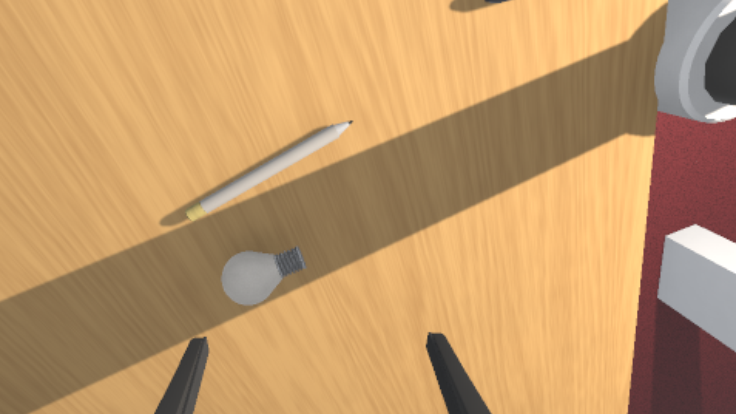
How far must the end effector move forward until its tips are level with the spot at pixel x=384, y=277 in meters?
0.161 m
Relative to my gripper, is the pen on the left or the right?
left
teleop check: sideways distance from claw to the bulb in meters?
left by 0.033 m
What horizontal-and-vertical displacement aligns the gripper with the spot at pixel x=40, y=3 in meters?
left by 0.130 m, then up by 0.083 m
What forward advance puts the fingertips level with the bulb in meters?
0.118 m
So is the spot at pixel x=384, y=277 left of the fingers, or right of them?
right
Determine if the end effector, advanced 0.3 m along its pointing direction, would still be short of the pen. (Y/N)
N
